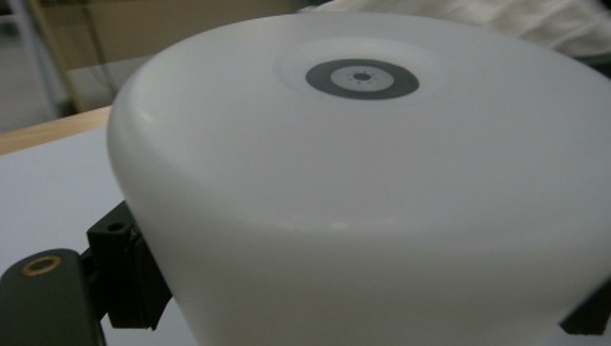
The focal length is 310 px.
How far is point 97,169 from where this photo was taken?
292mm

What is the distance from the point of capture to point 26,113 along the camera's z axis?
1693mm

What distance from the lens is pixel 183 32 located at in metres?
1.521

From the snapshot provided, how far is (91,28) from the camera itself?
49.85 inches

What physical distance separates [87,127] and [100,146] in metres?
0.076

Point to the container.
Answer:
(360, 189)

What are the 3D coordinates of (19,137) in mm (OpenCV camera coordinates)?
(-328, -41, 356)

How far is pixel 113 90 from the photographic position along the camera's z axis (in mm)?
1445

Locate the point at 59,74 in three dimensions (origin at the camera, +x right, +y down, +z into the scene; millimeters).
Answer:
(-1053, -424, 1331)

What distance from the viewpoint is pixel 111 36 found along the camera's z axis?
52.47 inches

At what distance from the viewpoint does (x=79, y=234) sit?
0.234m

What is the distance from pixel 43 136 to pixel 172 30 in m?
1.335

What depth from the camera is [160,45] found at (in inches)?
58.39

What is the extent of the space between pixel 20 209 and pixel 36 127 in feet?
0.581
